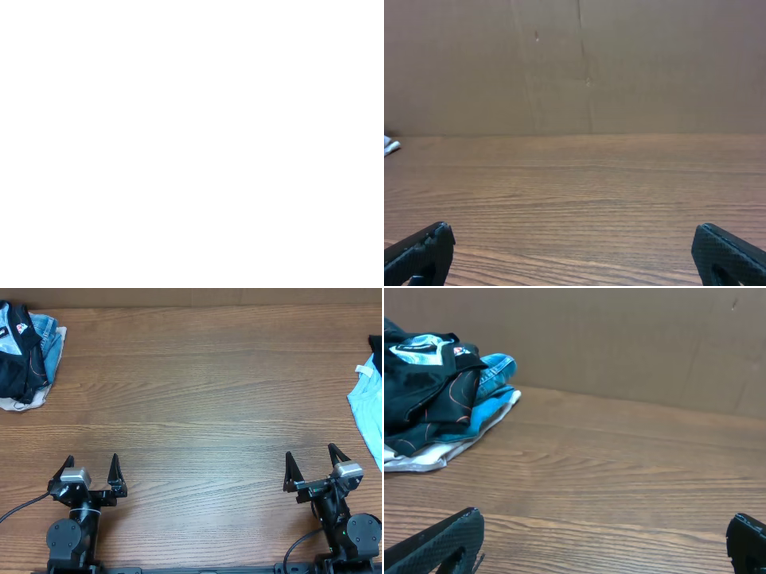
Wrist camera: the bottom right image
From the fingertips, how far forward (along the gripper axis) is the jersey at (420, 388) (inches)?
9.6 in from the fingertips.

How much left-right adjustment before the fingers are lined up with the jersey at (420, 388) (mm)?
236 mm left, approximately.

